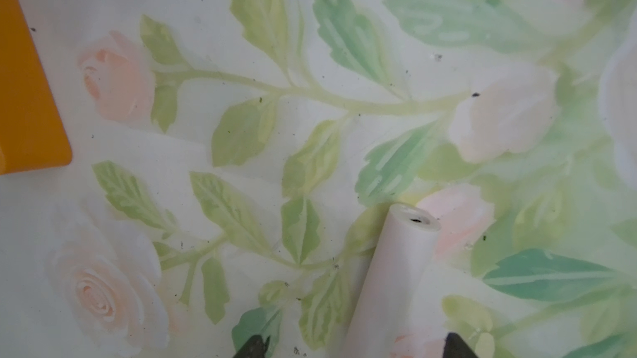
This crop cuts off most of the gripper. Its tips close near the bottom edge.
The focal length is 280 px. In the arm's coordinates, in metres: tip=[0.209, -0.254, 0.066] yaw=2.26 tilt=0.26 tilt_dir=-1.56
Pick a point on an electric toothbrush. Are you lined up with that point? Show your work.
Electric toothbrush: pixel (391, 289)
Where the gripper would land: (374, 282)
Error right in the picture ≈ 0.009 m
Error up in the picture ≈ -0.001 m
Picture right, in the arm's axes = (cos(yaw), sin(yaw)) = (cos(2.26), sin(2.26)) = (-0.636, 0.772)
Picture up, in the arm's axes = (-sin(yaw), cos(yaw)) = (-0.772, -0.636)
Move = error right * picture right + error up * picture up = 0.009 * (-0.636, 0.772) + (-0.001) * (-0.772, -0.636) = (-0.005, 0.008) m
New position = tip + move = (0.209, -0.254) + (-0.005, 0.008) = (0.204, -0.246) m
Length of the move = sqrt((-0.005)^2 + 0.008^2) = 0.009 m
Lined up (within 0.02 m)? 0.009 < 0.02, so yes
